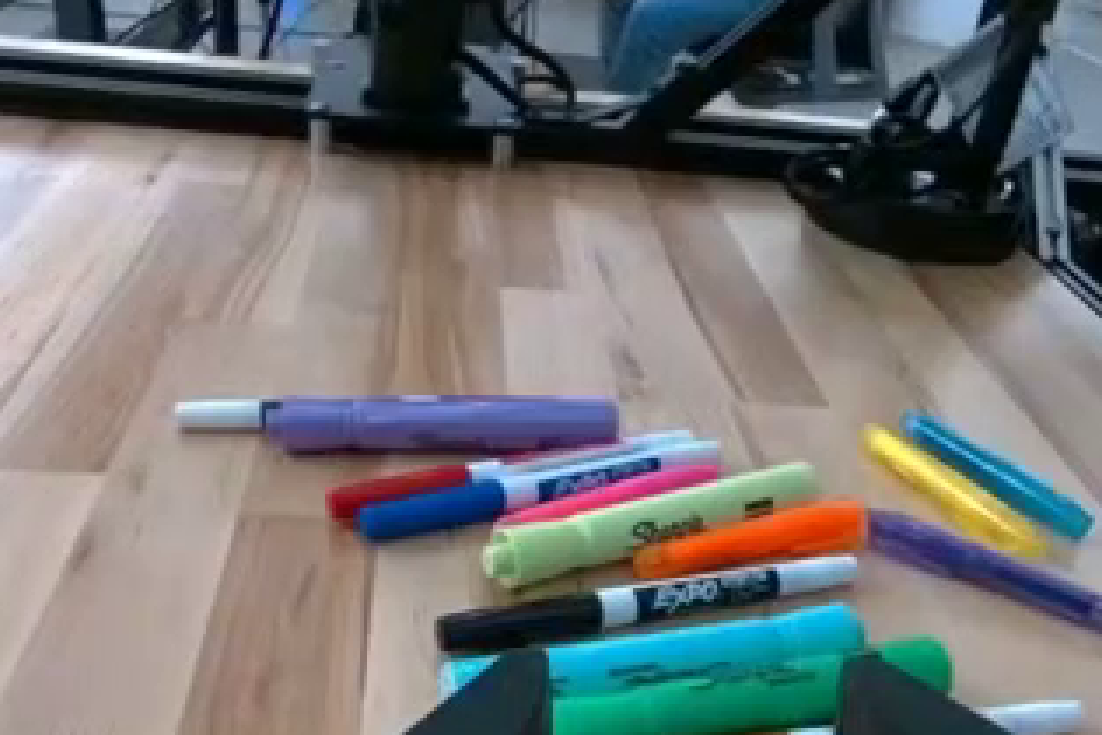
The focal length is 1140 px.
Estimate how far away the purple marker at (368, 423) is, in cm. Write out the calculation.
Real size ≈ 15.7 cm
Endpoints: (180, 423), (617, 423)
Size in pixels = 617 - 180 = 437 px
Depth = focal length · real size / size in pixels = 1140 · 15.7 / 437 = 41.0 cm
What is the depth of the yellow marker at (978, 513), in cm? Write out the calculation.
Real size ≈ 8.0 cm
Endpoints: (865, 442), (1043, 554)
Size in pixels = √((1043 - 865)² + (554 - 442)²) = 210 px
Depth = focal length · real size / size in pixels = 1140 · 8.0 / 210 = 43.4 cm
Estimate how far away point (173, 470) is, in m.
0.381
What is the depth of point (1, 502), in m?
0.354
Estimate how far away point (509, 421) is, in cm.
41.4
